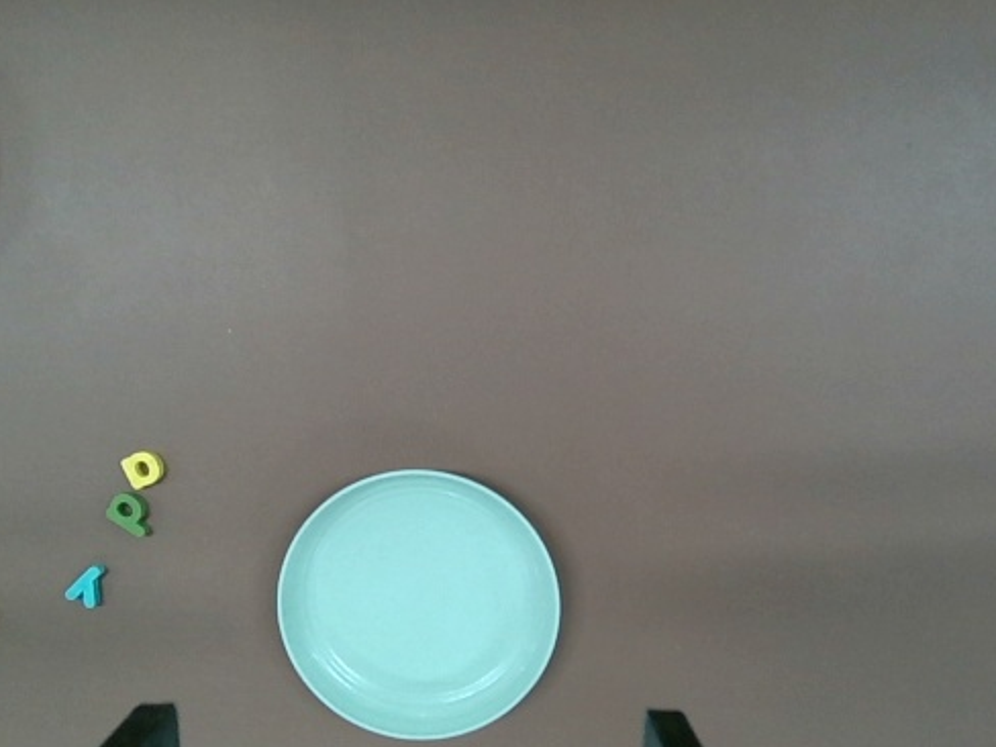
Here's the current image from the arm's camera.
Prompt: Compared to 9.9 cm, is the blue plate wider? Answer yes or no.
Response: yes

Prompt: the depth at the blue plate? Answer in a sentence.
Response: I'd estimate 57.0 cm.

